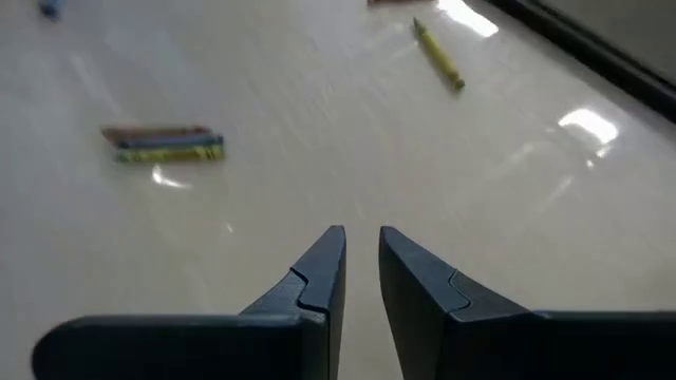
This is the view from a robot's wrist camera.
Operator: Does the camera see the spot at pixel [61, 56] at a greater distance than the spot at pixel [596, 170]?
Robot: yes
Operator: Does the camera see the spot at pixel [344, 34] at a greater distance than the spot at pixel [263, 132]?
Robot: yes
Operator: Does the camera see the spot at pixel [171, 86] at a greater distance than the spot at pixel [115, 229]?
Robot: yes
Operator: What is the depth value of the spot at pixel [617, 248]? [centimeters]
Robot: 23.3
